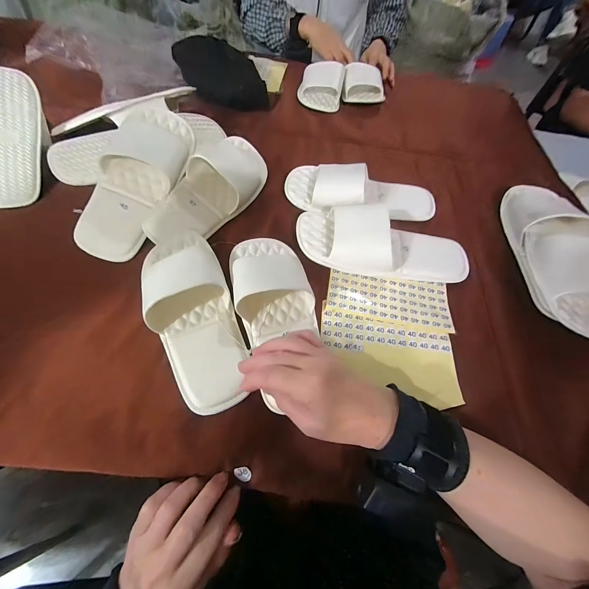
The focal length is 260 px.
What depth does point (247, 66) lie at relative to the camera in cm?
62.6

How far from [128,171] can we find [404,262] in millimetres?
418

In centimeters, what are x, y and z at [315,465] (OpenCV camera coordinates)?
(2.1, 17.3, 26.1)

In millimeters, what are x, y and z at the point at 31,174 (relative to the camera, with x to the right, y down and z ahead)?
(-412, -188, 403)

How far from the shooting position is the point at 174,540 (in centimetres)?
21.0

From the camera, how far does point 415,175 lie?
0.519 meters

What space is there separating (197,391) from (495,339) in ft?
1.253

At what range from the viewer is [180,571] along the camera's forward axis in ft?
0.684

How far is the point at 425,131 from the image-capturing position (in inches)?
23.46

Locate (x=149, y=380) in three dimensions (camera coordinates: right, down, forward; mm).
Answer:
(-160, 95, 284)

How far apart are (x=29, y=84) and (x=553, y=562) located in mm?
864

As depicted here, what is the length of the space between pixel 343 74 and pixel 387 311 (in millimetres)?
606

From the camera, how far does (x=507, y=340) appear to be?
13.53 inches

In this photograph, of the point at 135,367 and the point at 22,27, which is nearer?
the point at 135,367

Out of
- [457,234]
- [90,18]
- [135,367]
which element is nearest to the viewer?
[135,367]

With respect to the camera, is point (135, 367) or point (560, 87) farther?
point (560, 87)

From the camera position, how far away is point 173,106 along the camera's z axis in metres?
0.490

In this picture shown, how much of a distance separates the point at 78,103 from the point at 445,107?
0.851m

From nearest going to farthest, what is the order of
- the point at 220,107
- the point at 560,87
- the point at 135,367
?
the point at 135,367
the point at 220,107
the point at 560,87

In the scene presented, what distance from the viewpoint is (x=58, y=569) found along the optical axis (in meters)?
0.737

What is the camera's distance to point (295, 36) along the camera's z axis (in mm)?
694

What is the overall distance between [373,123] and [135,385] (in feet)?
2.249

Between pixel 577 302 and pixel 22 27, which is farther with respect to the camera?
pixel 22 27
